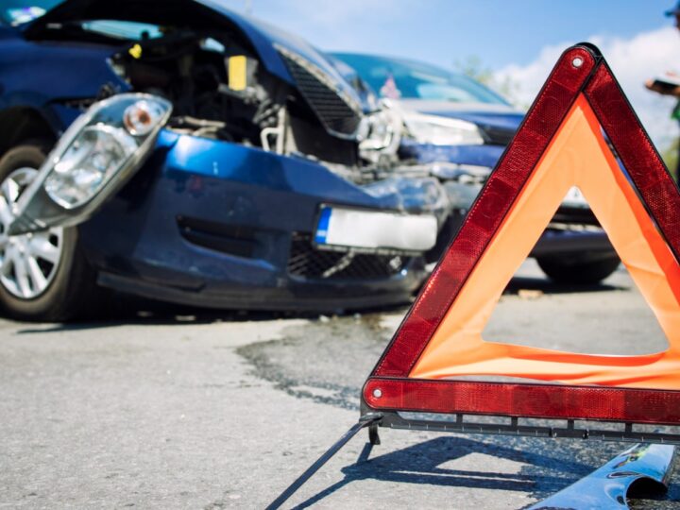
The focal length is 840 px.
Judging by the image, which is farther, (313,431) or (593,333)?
(593,333)

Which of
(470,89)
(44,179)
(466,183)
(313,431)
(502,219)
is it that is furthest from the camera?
(470,89)

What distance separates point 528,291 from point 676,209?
13.6 ft

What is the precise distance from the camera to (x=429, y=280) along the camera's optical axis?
1901 mm

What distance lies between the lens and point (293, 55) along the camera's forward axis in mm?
4262

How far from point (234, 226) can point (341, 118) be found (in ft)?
3.49

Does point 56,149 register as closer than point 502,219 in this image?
No

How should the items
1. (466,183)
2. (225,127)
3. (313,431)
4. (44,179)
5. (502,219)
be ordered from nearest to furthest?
(502,219), (313,431), (44,179), (225,127), (466,183)

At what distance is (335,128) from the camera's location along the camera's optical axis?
14.5ft

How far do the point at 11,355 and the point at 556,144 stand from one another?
7.39 feet

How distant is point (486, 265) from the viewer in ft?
6.27

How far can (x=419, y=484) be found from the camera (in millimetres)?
1970

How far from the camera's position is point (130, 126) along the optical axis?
3.49 m

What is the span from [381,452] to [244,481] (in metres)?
0.41

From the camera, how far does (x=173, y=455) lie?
2.13 meters

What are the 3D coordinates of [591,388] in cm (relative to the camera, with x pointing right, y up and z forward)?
(54, -29, 182)

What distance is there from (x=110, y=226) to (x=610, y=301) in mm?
3445

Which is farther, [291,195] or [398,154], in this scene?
[398,154]

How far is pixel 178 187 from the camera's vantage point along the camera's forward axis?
359 cm

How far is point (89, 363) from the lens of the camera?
3105mm

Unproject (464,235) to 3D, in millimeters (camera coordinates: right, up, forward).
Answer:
(280, 44, 1900)

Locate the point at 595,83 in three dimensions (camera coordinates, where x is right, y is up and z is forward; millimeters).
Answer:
(565, 379, 1862)

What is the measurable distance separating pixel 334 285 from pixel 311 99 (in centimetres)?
98
